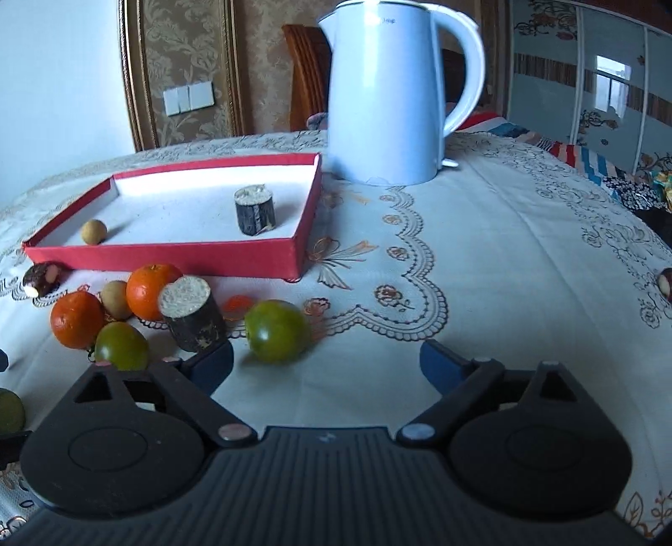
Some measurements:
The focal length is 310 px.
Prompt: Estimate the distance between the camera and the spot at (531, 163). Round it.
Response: 46 cm.

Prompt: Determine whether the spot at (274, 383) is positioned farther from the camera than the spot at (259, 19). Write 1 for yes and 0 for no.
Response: 0

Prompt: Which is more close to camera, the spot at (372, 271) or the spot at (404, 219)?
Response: The spot at (372, 271) is closest.

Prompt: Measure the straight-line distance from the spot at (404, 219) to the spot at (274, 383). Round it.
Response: Best guess: 20 cm.

